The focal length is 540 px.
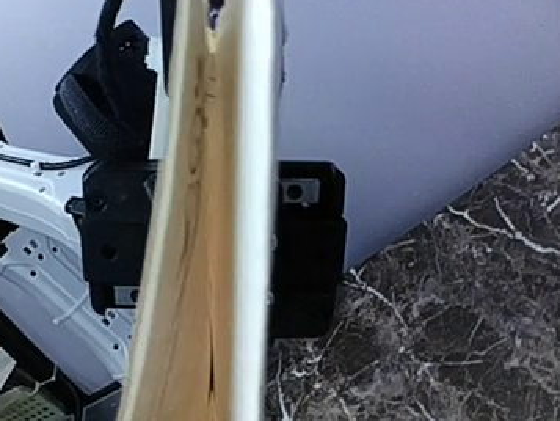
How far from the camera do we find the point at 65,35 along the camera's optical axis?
1.938 feet

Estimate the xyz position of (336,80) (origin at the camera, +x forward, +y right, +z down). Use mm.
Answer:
(680, 74, -166)

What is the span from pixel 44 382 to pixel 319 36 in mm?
651

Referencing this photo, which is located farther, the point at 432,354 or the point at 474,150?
the point at 474,150

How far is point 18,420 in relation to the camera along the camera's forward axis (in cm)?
75.9

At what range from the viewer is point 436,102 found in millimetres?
720

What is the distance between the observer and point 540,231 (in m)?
0.587

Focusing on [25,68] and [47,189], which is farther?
[25,68]

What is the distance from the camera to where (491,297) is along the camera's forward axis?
55.7cm

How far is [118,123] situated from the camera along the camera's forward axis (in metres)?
0.258

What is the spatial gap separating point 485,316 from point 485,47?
0.384m

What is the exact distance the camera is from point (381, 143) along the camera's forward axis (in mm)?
725

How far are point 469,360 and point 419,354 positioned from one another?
6.0cm

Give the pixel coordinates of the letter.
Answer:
(204, 247)

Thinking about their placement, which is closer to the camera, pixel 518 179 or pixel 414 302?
pixel 414 302

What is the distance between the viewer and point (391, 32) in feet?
2.197

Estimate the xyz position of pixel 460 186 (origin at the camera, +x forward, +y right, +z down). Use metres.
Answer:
(0.776, 0.271, -0.034)

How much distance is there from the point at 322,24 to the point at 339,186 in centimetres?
49.2
